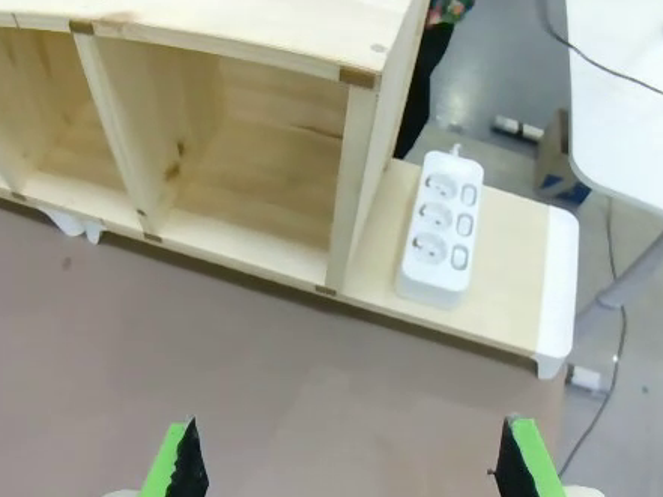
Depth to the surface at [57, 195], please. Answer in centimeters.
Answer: 56.0 cm
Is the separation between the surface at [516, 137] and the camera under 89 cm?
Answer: nope
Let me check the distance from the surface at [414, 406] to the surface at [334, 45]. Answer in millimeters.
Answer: 372 mm
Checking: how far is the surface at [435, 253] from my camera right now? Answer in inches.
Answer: 20.9 in
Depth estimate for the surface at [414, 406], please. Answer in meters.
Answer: 0.536 m
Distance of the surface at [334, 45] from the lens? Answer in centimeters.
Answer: 30.4 cm
